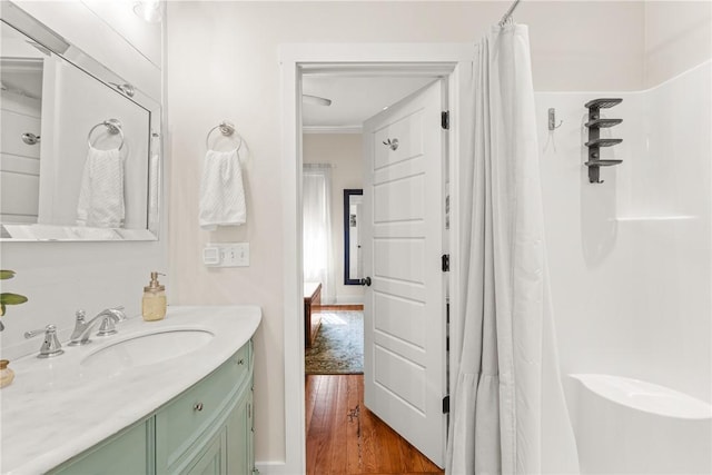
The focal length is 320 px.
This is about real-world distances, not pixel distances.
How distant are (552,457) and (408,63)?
1877 mm

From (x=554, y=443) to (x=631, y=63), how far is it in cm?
186

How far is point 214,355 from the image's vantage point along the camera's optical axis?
3.16 feet

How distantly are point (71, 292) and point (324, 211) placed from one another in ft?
14.2

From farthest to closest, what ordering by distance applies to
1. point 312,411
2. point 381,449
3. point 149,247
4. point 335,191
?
point 335,191 → point 312,411 → point 381,449 → point 149,247

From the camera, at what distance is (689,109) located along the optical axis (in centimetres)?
141

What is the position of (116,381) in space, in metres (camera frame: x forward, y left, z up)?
(0.77, 0.57, -0.34)

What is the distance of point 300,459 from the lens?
5.38 feet

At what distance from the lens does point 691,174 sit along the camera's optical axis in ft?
4.63

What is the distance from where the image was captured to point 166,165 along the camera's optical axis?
1.67 m

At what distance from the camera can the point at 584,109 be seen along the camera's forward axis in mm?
1615

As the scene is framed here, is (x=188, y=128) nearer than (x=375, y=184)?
Yes

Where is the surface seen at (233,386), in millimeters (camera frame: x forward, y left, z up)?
(1158, 440, -534)

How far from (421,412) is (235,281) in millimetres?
1280

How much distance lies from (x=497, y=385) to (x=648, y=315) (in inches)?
34.1

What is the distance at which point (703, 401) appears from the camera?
4.36 feet

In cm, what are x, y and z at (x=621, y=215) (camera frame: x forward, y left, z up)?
(164, -134, 11)

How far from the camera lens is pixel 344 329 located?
420 centimetres

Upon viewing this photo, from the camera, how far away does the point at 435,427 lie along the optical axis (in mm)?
1771

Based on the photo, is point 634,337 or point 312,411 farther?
point 312,411

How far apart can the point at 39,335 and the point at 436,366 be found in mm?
1669

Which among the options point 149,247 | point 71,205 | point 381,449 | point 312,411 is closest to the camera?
point 71,205

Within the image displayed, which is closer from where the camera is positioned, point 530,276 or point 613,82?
point 530,276
